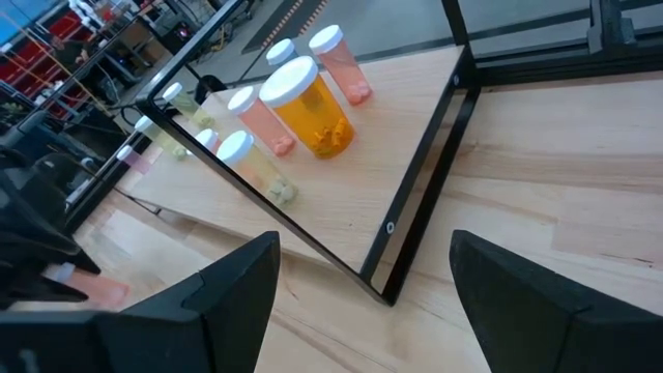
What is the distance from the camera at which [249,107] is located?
10.13 inches

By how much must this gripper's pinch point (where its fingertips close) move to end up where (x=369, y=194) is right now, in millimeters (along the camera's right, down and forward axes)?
(15, -14, 107)

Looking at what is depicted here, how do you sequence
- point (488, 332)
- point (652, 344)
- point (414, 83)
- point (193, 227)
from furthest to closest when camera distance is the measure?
point (193, 227), point (414, 83), point (488, 332), point (652, 344)

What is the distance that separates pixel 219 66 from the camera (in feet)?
7.937

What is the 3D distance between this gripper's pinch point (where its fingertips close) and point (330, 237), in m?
0.105

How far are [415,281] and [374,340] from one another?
4.5 cm

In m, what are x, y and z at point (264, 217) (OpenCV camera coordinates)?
(-0.049, 0.022, 0.257)

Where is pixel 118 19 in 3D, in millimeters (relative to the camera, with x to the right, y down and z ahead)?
(-1534, -1230, 2429)

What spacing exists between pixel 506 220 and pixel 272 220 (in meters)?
0.157

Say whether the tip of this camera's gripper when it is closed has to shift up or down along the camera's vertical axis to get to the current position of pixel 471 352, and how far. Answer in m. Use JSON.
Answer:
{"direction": "down", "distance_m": 0.069}

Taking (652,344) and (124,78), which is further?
(124,78)

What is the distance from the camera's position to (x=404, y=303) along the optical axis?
21.3 cm

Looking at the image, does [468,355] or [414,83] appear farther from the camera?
[414,83]

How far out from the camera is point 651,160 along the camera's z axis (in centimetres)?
18.4

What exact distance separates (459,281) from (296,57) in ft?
0.651

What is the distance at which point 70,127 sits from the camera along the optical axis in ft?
6.502

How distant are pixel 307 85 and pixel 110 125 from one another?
231.9 centimetres

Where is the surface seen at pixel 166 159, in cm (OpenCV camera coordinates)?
(-21.0, -3.7, 43.3)

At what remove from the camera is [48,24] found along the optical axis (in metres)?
2.279

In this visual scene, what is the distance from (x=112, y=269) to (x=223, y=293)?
1.448 feet

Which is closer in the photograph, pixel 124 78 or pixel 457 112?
pixel 457 112

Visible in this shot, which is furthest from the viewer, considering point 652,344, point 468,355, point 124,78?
point 124,78

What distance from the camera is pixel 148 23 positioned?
2492mm

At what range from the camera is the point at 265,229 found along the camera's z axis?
25.0 cm

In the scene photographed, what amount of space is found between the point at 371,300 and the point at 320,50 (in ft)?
0.599

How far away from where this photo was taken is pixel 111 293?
14.07 inches

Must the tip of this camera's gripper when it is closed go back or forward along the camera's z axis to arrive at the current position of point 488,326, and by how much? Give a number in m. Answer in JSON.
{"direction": "back", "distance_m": 0.026}
